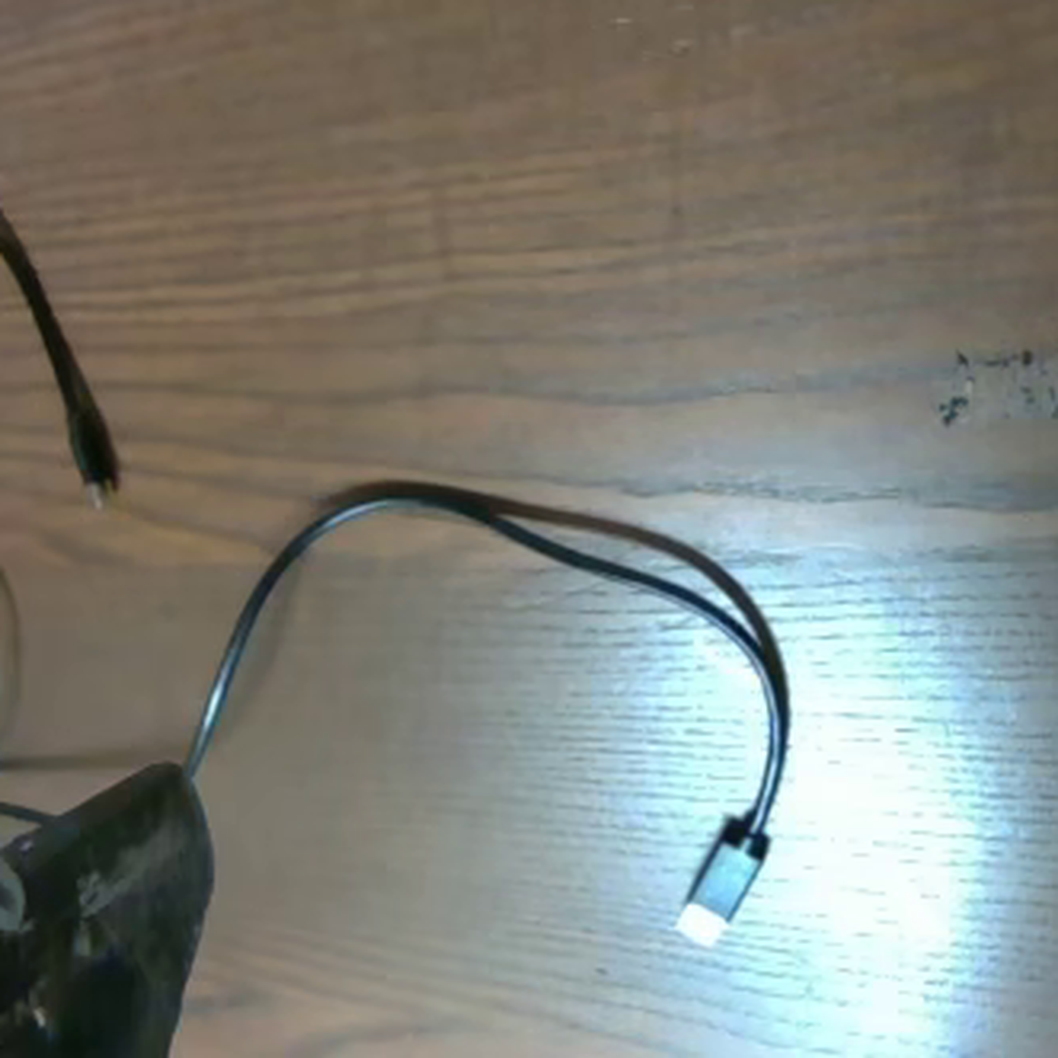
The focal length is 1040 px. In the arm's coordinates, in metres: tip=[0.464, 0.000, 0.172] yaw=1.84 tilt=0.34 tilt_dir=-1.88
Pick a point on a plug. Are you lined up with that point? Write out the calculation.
Plug: at (733, 864)
Where the gripper would land: (888, 451)
Offset right in the picture ≈ -0.039 m
Offset up in the picture ≈ -0.131 m
Picture right, in the arm's axes = (cos(yaw), sin(yaw)) = (cos(1.84), sin(1.84)) = (-0.266, 0.964)
Picture up, in the arm's axes = (-sin(yaw), cos(yaw)) = (-0.964, -0.266)
Move = offset right · picture right + offset up · picture up = -0.039 · (-0.266, 0.964) + (-0.131) · (-0.964, -0.266) = (0.137, -0.003) m
New position = tip + move = (0.464, 0.000) + (0.137, -0.003) = (0.601, -0.003) m
Distance to move = √(0.137² + (-0.003)²) = 0.137 m
Lined up (within 0.02 m)? 0.137 ≥ 0.02, so no
